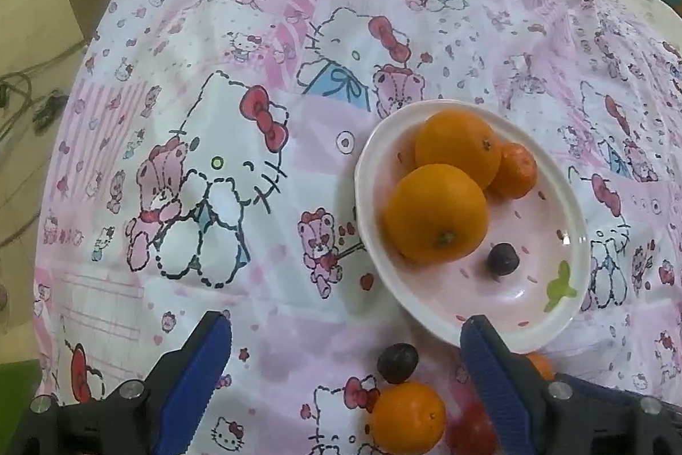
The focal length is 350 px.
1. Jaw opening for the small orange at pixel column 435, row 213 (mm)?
59mm.
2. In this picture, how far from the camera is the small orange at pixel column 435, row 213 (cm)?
18.5cm.
